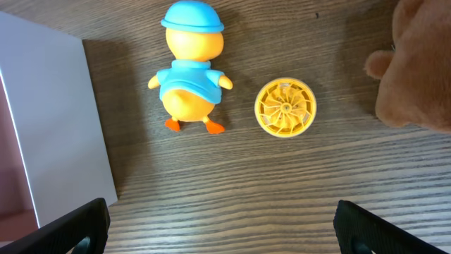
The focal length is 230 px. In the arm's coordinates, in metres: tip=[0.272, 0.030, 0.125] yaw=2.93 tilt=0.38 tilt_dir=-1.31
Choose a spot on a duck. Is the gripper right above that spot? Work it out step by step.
Duck: pixel (191, 70)
Where the gripper would land: (248, 148)
Offset right in the picture ≈ -0.048 m
Offset up in the picture ≈ 0.072 m
Picture right, in the arm's axes = (cos(yaw), sin(yaw)) = (cos(2.93), sin(2.93)) = (-0.978, 0.210)
Picture up, in the arm's axes = (-sin(yaw), cos(yaw)) = (-0.210, -0.978)
Move = offset right × picture right + offset up × picture up = -0.048 × (-0.978, 0.210) + 0.072 × (-0.210, -0.978) = (0.032, -0.080) m
New position = tip + move = (0.272, 0.030) + (0.032, -0.080) = (0.304, -0.050) m
Length of the move = √(0.032² + (-0.080)²) = 0.086 m
Lined up (within 0.02 m)? 0.086 ≥ 0.02, so no
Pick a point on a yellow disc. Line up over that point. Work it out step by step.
Yellow disc: pixel (285, 108)
Where the gripper would land: (248, 148)
Offset right in the picture ≈ 0.032 m
Offset up in the picture ≈ 0.041 m
Picture right, in the arm's axes = (cos(yaw), sin(yaw)) = (cos(2.93), sin(2.93)) = (-0.978, 0.210)
Picture up, in the arm's axes = (-sin(yaw), cos(yaw)) = (-0.210, -0.978)
Move = offset right × picture right + offset up × picture up = 0.032 × (-0.978, 0.210) + 0.041 × (-0.210, -0.978) = (-0.040, -0.033) m
New position = tip + move = (0.272, 0.030) + (-0.040, -0.033) = (0.232, -0.003) m
Length of the move = √((-0.040)² + (-0.033)²) = 0.052 m
Lined up before moving (within 0.02 m)? 0.052 ≥ 0.02, so no
